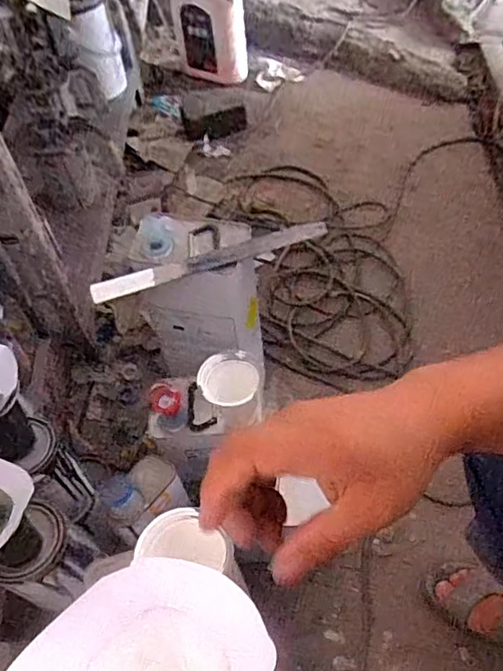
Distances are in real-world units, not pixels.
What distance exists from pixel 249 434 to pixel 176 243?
2.116 ft

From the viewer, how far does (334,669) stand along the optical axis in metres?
0.657

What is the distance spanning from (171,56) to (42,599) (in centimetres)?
180.2

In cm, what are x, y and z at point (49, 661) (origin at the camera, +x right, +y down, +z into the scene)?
(-9.8, 15.7, 22.4)

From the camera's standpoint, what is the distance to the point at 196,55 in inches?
74.18

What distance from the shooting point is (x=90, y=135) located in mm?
1270

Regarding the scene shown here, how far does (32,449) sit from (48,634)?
0.482 m

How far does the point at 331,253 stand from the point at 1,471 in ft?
2.992

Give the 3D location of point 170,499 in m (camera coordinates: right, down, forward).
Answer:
(-0.113, 0.237, 0.710)

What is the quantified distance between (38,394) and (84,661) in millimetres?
802

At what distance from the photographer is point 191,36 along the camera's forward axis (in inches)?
72.37

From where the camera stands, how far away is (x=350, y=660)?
2.181 feet

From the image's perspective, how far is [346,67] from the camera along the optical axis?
186.3 cm

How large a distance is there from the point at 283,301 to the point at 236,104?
2.644 ft

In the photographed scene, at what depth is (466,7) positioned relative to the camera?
2.081 m

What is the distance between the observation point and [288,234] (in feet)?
2.737

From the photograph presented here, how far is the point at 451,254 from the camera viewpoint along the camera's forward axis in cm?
128.4

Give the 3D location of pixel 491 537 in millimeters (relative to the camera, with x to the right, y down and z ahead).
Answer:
(236, 200, 474)
